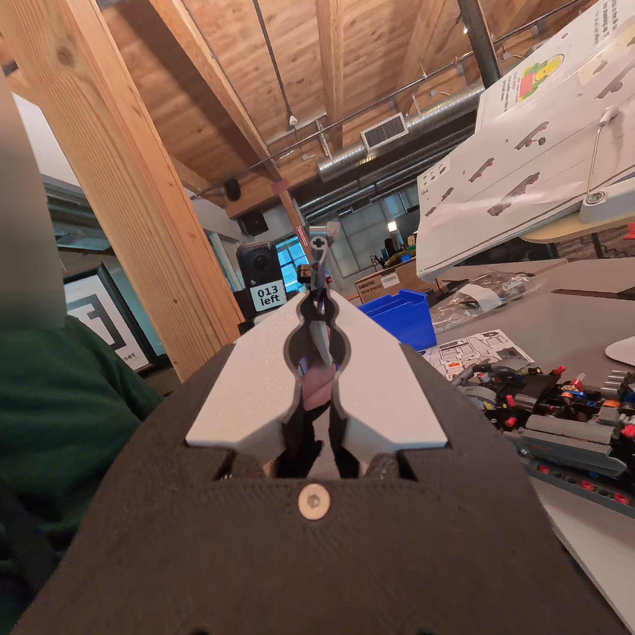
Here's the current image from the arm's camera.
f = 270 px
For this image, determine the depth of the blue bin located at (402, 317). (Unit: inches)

20.2 inches

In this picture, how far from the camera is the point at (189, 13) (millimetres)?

2240 millimetres

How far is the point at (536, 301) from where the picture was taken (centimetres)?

53.1 centimetres

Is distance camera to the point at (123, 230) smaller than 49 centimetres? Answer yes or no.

no

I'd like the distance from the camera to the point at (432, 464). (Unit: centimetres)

5.9 centimetres

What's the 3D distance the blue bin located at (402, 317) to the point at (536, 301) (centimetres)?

27.5 centimetres

